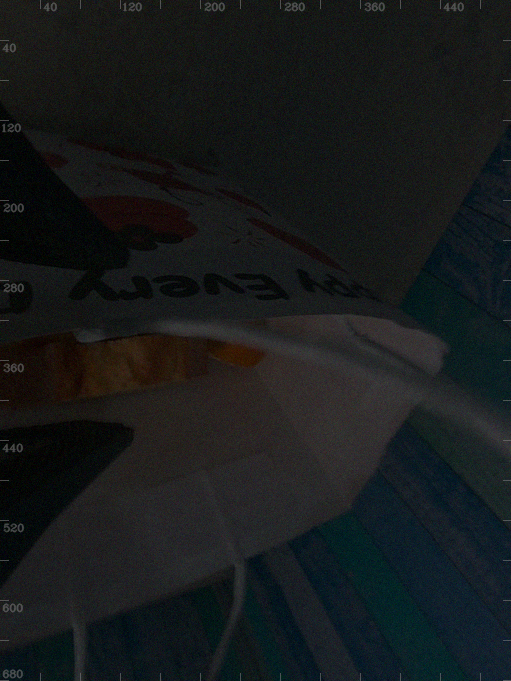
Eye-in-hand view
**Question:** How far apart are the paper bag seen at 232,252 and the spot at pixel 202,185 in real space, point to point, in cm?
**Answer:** 12.0 centimeters

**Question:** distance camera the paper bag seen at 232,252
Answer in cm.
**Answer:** 15.1 centimeters

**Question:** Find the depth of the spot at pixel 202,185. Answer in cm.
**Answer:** 25.1 centimeters

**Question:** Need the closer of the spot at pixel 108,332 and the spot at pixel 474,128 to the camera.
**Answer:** The spot at pixel 108,332

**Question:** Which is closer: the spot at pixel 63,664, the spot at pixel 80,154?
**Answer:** The spot at pixel 80,154

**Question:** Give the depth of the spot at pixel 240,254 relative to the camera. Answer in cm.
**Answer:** 15.1 centimeters

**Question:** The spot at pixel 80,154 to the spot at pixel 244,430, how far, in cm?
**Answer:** 18.2 centimeters

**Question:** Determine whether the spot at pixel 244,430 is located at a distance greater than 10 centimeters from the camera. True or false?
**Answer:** True

